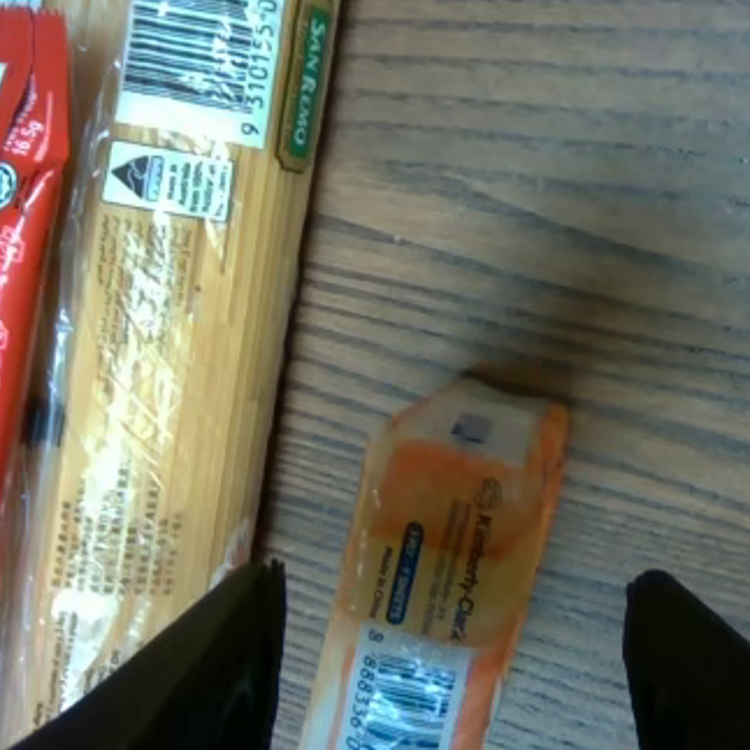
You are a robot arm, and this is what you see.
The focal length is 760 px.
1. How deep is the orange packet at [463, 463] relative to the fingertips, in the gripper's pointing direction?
1.3cm
